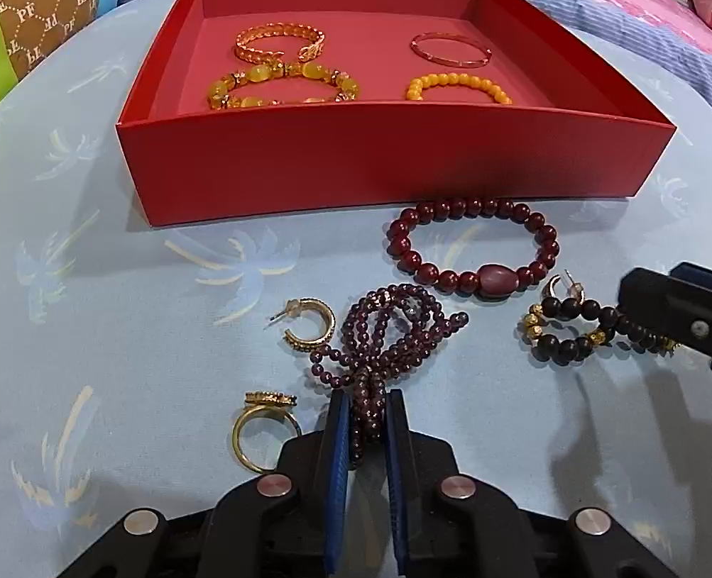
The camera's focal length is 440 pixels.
If you stretched a string from point <454, 226> straight to point <585, 203>, how long would it be? (Unit: centimeters) Reply in plain English.
Answer: My estimate is 7.8 centimeters.
Say the depth of point <397, 92>. (Unit: centimeters) Reply in plain English.
Answer: Approximately 23.1 centimeters.
Please tell me the depth of point <454, 226> as seen from the camera. (Unit: centimeters) Reply in plain English.
Answer: Point <454, 226> sits about 17.5 centimeters away.
Tell me: point <119, 152> or point <417, 67>, which is nearer the camera? Reply in plain English.
Answer: It looks like point <119, 152> is nearer.
What's the range from the camera to point <329, 279>? (Unit: centimeters) Reply in plain English.
Answer: 15.5 centimeters, roughly.
Of the two, point <288, 303> and point <585, 203>, which is closest to the camera? Reply in plain English.
Answer: Point <288, 303> sits closer.
